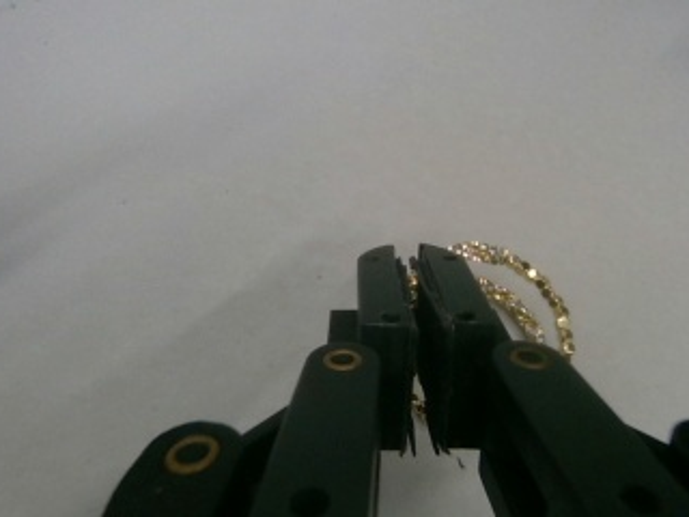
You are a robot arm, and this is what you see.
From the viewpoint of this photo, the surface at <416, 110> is 0.165 m away.
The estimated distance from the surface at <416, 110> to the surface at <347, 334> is 0.106 m.
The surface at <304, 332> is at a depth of 0.125 m.
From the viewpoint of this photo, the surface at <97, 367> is 0.115 m away.
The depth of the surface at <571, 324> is 0.135 m.
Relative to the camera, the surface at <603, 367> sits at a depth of 0.130 m.
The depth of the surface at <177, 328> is 0.121 m.
